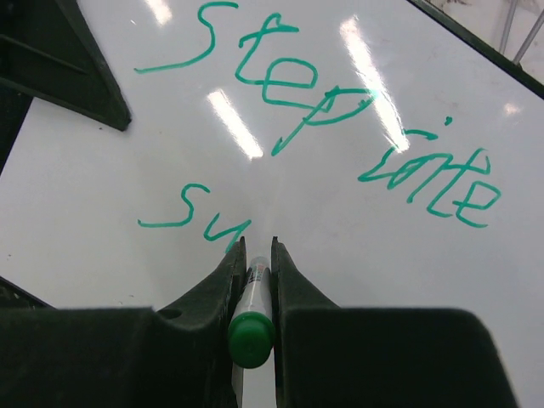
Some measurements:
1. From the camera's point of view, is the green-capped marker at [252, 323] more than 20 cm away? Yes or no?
No
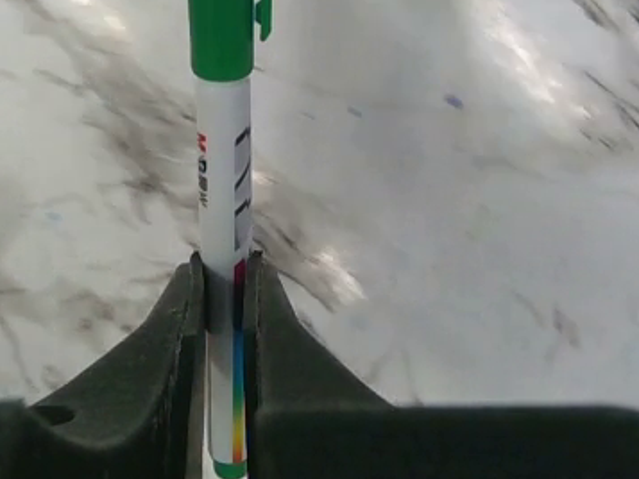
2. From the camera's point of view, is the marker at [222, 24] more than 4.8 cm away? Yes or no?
Yes
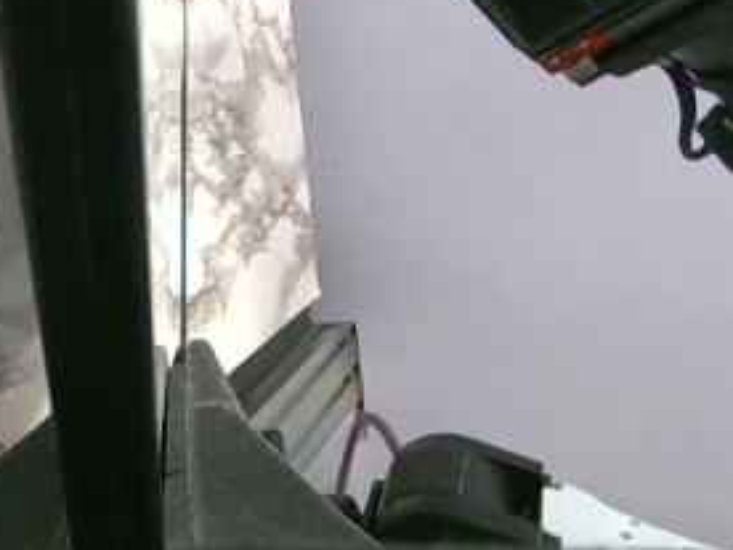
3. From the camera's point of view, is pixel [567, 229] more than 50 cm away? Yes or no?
Yes
